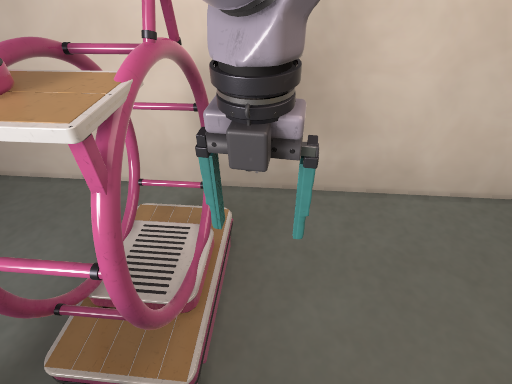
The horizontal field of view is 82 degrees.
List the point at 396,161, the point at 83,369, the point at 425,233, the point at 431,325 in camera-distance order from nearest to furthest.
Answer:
the point at 83,369 → the point at 431,325 → the point at 425,233 → the point at 396,161

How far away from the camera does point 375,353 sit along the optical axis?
3.664 ft

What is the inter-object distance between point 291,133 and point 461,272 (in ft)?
5.06

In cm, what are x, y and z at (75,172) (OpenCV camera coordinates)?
(-120.5, -13.0, 197.4)

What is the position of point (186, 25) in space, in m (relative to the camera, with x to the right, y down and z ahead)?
(-0.315, -0.755, 1.341)

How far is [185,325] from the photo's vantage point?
1.02 m

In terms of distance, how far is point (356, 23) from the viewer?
1.27 meters

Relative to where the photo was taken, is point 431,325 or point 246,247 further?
point 246,247

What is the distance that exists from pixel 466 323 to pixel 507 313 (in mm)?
195

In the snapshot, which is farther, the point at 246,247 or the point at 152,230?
the point at 246,247

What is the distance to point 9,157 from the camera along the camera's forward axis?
1.95 m

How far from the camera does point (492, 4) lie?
3.885 feet

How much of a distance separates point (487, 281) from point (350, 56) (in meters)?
1.20

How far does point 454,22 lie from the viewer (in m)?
1.24

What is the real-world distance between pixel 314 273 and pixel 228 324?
0.46 metres

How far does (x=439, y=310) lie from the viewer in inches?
48.94

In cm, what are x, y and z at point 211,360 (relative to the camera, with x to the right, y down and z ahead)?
(-16.7, 63.1, 110.8)

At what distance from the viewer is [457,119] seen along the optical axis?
1.49 m

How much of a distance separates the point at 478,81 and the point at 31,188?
2.61 m

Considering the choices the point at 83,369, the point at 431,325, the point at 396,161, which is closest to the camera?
the point at 83,369

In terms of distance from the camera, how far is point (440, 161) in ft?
5.43

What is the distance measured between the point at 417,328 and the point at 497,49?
123.5 centimetres
